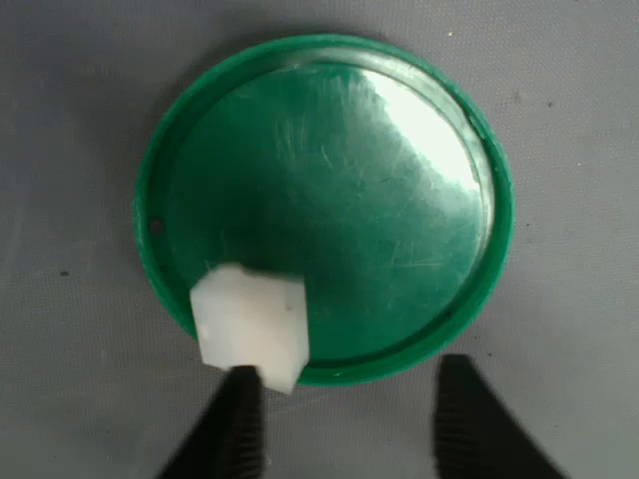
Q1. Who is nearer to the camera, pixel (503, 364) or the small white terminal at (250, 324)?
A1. The small white terminal at (250, 324).

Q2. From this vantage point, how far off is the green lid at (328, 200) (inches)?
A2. 5.6 inches.

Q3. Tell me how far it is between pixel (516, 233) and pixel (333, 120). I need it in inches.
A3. 2.2 inches.

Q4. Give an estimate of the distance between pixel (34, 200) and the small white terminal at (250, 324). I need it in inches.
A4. 2.4 inches.

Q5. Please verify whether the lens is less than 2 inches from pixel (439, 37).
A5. No.

